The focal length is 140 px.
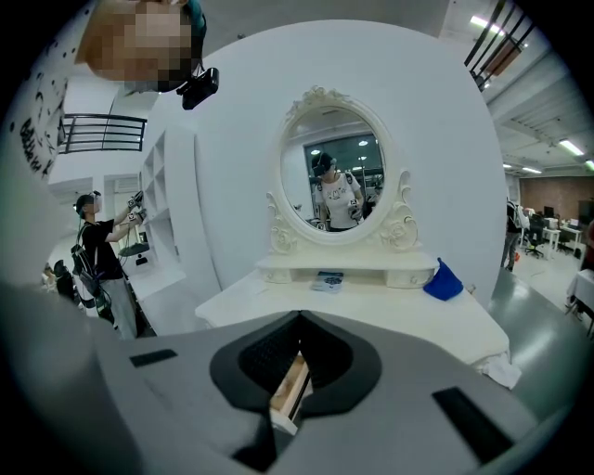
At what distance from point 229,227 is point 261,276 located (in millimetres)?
431

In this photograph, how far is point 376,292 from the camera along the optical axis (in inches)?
17.30

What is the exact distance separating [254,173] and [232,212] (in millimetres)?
289

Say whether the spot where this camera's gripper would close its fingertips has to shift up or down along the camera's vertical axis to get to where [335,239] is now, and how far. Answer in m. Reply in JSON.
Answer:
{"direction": "up", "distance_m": 0.056}

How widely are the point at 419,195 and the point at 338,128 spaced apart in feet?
1.403

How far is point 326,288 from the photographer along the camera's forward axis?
52.2cm

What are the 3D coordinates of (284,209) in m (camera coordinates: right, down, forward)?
(-0.069, -0.146, 0.641)

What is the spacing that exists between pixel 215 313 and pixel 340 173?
2.415 ft

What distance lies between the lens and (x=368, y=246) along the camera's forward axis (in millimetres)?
545

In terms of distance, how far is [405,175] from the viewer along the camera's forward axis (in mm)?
422

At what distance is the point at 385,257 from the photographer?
0.486 m

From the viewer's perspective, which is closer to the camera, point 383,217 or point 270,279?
point 383,217

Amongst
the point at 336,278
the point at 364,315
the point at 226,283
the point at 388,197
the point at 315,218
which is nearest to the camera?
the point at 364,315

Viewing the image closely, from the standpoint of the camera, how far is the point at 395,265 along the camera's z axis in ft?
1.364

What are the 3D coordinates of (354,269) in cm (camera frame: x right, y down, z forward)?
(23.3, 12.3, 56.7)

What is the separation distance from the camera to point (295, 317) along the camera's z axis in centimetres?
9.4

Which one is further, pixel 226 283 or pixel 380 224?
pixel 226 283

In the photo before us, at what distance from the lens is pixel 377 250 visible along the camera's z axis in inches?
20.88

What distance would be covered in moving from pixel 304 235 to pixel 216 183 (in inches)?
28.00

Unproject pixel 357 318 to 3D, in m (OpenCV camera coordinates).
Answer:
(0.164, 0.219, 0.347)

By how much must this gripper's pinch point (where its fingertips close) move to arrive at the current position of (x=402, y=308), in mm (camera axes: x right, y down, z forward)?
(312, 149, 230)

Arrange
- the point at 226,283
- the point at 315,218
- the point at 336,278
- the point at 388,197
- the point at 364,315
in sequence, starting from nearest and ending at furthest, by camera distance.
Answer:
the point at 364,315
the point at 388,197
the point at 336,278
the point at 315,218
the point at 226,283

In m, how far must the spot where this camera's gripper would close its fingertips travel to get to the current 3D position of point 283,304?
0.397

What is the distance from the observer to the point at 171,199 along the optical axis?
29.19 inches

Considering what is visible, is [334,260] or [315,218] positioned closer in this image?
[334,260]

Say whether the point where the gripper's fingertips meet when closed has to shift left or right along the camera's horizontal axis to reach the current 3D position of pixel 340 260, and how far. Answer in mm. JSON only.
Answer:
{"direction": "right", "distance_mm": 167}

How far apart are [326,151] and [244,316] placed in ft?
2.354
